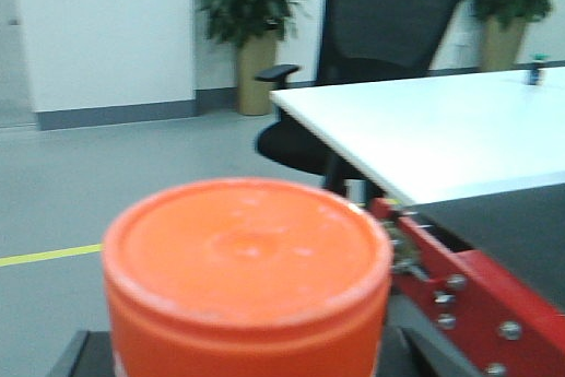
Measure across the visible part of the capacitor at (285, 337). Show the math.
True size ≈ 4.0 cm
Opposite edges: (112, 337), (380, 337)
Size in the image = 380 - 112 = 268 px
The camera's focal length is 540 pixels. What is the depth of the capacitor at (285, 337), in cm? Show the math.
Distance from the camera = focal length × true size / size in the image = 540 × 4.0 / 268 = 8.1 cm
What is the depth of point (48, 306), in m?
2.01
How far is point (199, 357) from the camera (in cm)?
7.1
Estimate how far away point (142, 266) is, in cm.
8.0
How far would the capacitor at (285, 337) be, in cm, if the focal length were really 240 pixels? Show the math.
Distance from the camera = focal length × true size / size in the image = 240 × 4.0 / 268 = 3.6 cm
